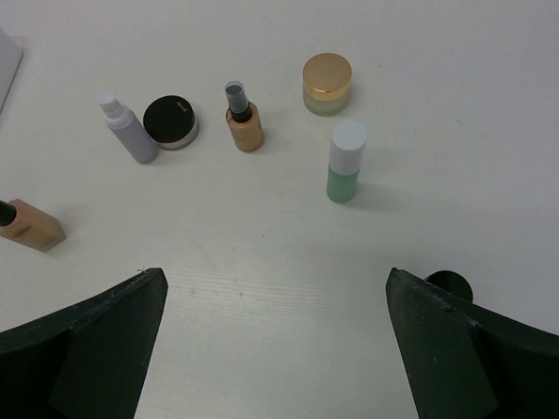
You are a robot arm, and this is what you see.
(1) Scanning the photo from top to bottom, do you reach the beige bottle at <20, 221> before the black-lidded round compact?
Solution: No
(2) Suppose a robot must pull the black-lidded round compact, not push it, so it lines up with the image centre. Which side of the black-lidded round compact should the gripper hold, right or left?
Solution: Right
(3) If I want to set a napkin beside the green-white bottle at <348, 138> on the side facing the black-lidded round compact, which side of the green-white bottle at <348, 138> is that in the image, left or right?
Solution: Left
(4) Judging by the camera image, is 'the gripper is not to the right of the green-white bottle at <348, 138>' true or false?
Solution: True
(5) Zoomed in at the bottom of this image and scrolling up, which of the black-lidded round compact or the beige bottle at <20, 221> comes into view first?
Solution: The beige bottle
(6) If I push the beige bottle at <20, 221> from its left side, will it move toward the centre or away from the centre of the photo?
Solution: Toward the centre
